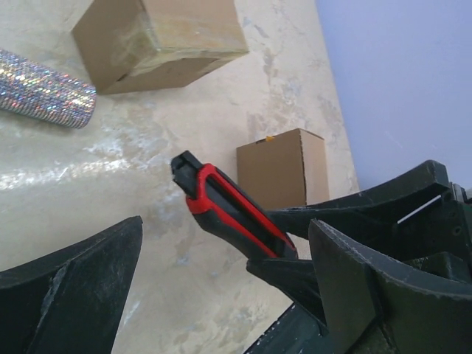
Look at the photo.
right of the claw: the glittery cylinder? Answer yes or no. no
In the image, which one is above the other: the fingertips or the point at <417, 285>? the fingertips
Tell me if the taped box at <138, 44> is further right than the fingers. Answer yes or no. no
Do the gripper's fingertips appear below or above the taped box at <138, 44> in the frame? below
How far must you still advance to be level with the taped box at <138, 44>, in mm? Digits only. 130
